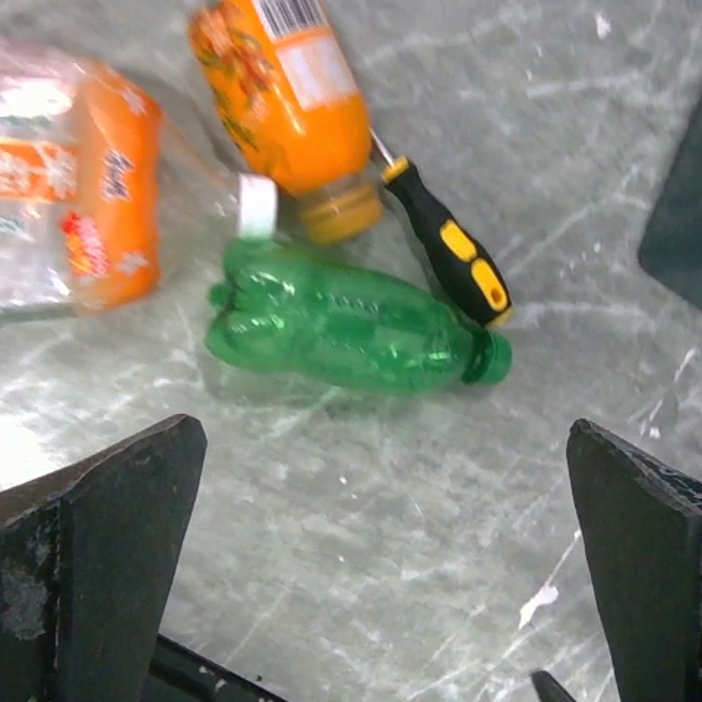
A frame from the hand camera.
Q: can u tell if the small orange bottle at pixel column 293, row 108 is left or right of gripper
Return JSON.
A: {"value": "left"}
Q: Is the gripper pointing at the screwdriver at pixel column 464, row 269 tightly enough, meaning within 2 inches? Return JSON.
A: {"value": false}
Q: Sideways distance, fingertips to the green bottle at pixel column 326, row 321 (inches)? Return JSON. Count right as positive.
A: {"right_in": -1.3}
Q: Distance of the small orange bottle at pixel column 293, row 108 from the lens (inches)? Return JSON.
A: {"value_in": 10.9}
Q: How much reach is still needed along the approach axis to get level with the green bottle at pixel column 326, row 321 (inches)? Return JSON.
A: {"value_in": 4.6}
